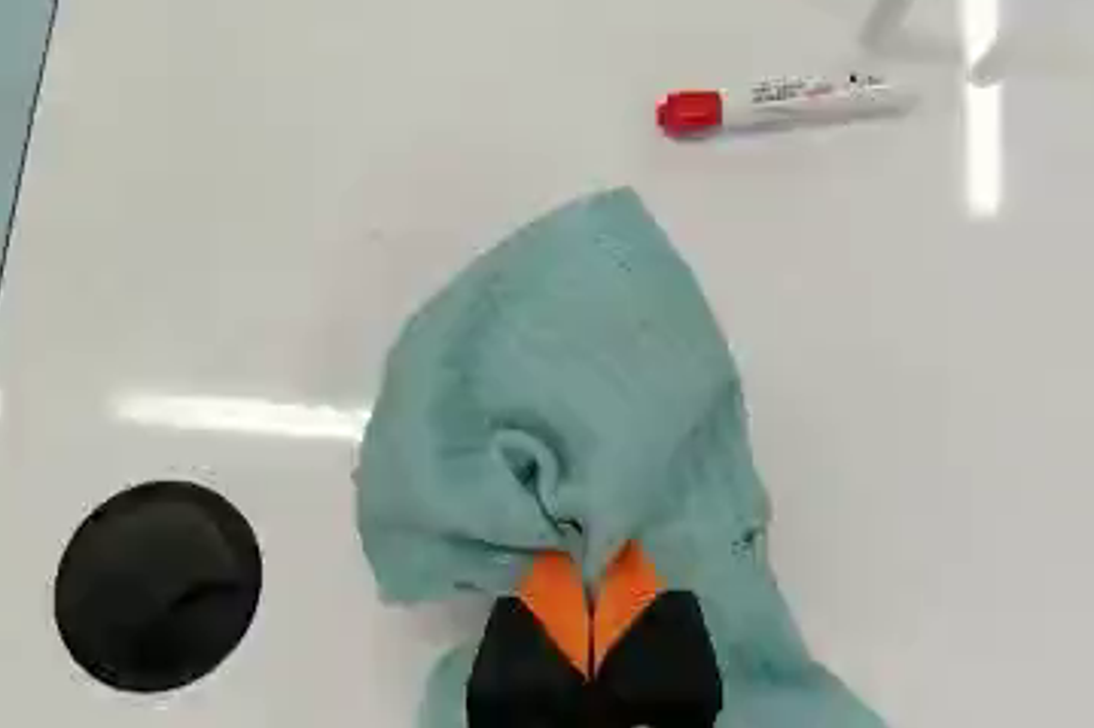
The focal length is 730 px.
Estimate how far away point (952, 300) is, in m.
0.338
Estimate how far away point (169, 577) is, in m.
0.318
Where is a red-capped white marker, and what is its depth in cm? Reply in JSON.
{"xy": [784, 98], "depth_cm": 34.2}
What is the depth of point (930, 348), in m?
0.334
